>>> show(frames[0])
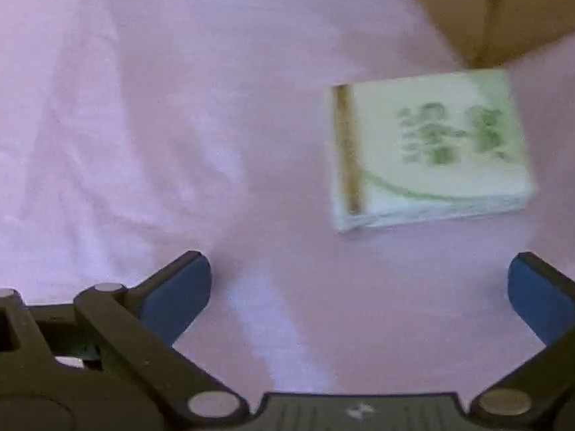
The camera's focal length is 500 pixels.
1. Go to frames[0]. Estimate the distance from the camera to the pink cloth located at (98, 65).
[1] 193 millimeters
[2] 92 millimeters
1
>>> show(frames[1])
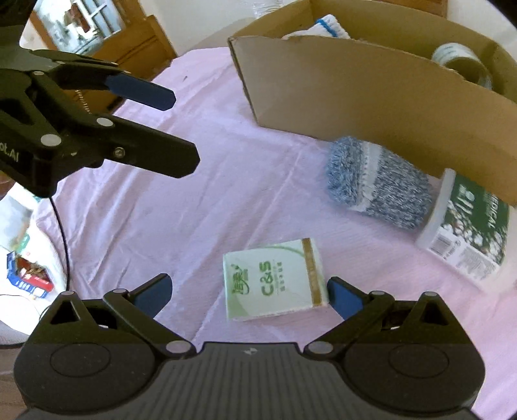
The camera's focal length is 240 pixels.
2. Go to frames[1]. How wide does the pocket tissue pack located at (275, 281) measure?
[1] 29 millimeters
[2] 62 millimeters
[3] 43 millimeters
2
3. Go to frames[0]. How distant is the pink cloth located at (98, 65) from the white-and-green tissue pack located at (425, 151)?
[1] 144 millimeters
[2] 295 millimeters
1
